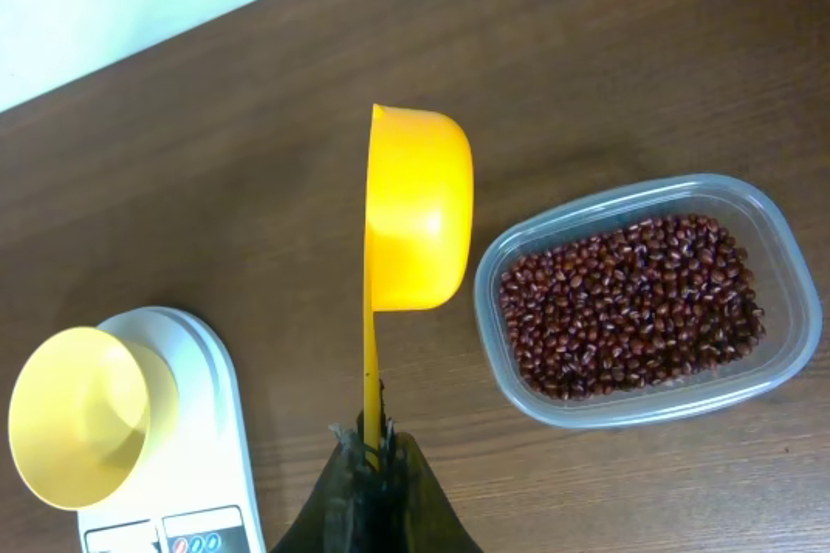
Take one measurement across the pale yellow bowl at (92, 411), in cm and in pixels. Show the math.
Actual size ≈ 10.9 cm
Edges: (30, 358), (138, 467)
Size in pixels = sqrt((138 - 30)^2 + (467 - 358)^2) = 153 px
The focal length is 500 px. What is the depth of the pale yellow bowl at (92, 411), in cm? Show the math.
Depth = focal length * actual size / size in pixels = 500 * 10.9 / 153 = 35.6 cm
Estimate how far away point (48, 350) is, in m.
0.354
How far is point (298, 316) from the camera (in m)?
0.395
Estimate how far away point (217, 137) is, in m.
0.445
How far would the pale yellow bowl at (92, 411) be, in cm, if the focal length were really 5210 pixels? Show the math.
Depth = focal length * actual size / size in pixels = 5210 * 10.9 / 153 = 371.2 cm
